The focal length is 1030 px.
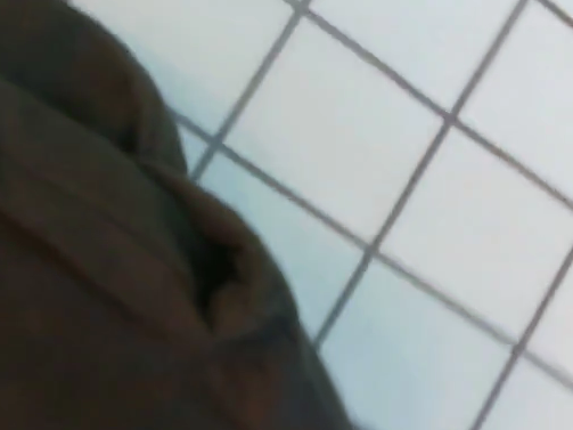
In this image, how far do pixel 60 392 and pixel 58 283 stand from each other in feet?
0.078

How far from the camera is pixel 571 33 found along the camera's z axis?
0.265 meters

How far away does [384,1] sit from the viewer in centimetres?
24.9

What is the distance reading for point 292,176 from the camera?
24.2cm

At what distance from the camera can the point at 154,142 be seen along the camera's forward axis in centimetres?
22.9

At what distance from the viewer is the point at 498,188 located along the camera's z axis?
10.20 inches

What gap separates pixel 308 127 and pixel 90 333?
0.070 meters

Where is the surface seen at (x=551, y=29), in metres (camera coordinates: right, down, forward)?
(0.065, -0.046, 0.263)

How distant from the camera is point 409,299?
0.252m

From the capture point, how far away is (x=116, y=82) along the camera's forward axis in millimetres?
226

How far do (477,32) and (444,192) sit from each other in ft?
0.130

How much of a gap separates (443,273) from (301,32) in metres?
0.067

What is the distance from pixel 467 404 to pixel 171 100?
4.08 inches

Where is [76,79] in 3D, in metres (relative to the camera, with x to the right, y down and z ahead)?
(-0.046, -0.030, 0.224)

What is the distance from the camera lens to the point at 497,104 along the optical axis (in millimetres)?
259

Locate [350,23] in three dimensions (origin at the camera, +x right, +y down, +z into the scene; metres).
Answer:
(0.015, -0.045, 0.246)

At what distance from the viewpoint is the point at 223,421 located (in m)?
0.233
